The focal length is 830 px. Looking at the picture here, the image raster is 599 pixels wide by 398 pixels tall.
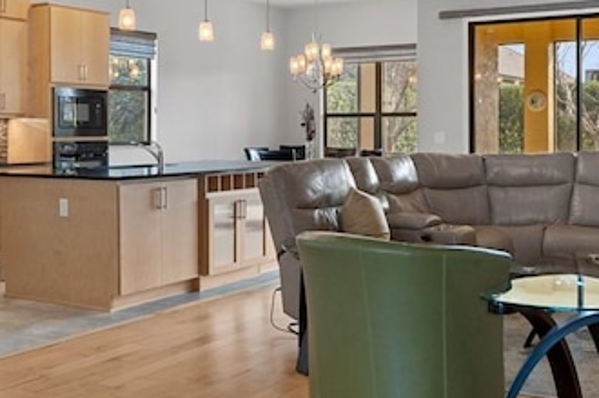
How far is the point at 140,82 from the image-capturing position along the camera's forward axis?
9927 millimetres

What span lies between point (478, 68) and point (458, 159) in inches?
86.1

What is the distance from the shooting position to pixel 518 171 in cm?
630

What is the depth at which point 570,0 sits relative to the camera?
741 cm

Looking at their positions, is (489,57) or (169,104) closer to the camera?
(489,57)

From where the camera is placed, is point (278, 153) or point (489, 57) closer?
point (489, 57)

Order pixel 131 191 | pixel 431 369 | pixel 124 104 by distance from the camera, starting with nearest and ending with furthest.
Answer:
pixel 431 369 → pixel 131 191 → pixel 124 104

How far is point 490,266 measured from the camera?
3032 millimetres

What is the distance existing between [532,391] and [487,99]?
16.8 feet

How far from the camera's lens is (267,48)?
740cm

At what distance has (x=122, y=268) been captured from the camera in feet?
17.7

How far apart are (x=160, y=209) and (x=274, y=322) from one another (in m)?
1.20

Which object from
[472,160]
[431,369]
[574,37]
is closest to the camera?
[431,369]

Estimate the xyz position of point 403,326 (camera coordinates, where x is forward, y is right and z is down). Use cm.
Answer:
(296, 37, 45)

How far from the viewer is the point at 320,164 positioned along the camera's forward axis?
195 inches

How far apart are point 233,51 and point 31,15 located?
3.53 m

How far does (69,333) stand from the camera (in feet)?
16.2

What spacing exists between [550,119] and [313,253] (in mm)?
5596

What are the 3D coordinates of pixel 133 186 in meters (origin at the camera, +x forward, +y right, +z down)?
(5.48, -1.07, -0.09)

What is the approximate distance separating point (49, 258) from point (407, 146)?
21.5 ft

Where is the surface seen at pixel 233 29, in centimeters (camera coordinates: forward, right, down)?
(1118, -89, -229)

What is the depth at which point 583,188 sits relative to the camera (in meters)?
6.06

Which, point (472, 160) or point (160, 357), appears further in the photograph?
point (472, 160)
